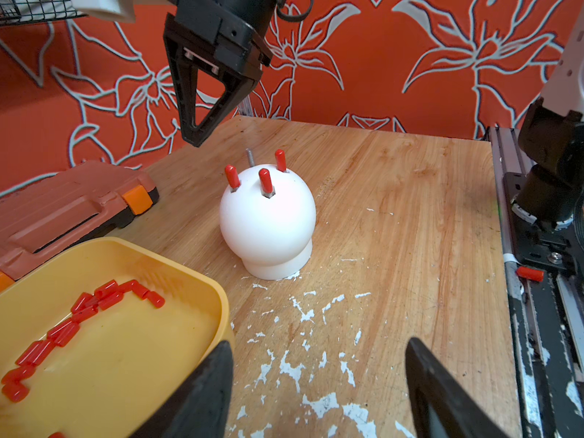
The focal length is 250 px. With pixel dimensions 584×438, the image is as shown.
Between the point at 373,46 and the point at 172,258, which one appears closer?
the point at 172,258

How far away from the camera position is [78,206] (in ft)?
1.380

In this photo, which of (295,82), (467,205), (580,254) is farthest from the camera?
(295,82)

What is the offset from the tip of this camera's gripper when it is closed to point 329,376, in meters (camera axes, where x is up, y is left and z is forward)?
(-0.090, -0.026, 0.135)

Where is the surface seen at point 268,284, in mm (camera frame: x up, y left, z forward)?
(-77, 28, 318)

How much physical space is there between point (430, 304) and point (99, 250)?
39.9 cm

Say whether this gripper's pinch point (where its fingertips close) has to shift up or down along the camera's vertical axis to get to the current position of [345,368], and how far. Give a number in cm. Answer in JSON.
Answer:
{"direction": "down", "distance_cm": 8.5}

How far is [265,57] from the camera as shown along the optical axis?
0.209 metres

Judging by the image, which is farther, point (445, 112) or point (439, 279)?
point (445, 112)

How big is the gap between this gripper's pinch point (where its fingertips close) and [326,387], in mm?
162

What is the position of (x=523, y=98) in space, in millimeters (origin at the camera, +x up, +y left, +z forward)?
(249, -512, 486)

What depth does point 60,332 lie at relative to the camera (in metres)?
0.306

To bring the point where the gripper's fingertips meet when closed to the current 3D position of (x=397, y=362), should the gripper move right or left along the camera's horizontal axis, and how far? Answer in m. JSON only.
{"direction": "right", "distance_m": 0.091}

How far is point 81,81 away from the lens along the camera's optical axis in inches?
20.73

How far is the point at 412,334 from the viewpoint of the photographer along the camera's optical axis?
243mm

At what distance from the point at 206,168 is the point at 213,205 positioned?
146 mm

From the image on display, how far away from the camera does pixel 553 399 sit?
0.617ft

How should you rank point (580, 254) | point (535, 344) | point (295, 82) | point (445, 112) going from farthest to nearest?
1. point (295, 82)
2. point (445, 112)
3. point (580, 254)
4. point (535, 344)

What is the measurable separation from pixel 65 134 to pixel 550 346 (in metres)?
0.802

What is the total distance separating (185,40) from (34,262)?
351mm

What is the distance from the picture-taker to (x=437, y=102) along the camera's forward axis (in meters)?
0.577

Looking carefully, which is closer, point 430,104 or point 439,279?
point 439,279

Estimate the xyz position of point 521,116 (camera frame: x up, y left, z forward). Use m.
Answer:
(0.219, -0.526, 0.505)

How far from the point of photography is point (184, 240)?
403 millimetres

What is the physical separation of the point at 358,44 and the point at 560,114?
49.7 cm

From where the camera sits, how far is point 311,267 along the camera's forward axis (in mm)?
326

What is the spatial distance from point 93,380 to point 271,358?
0.574 feet
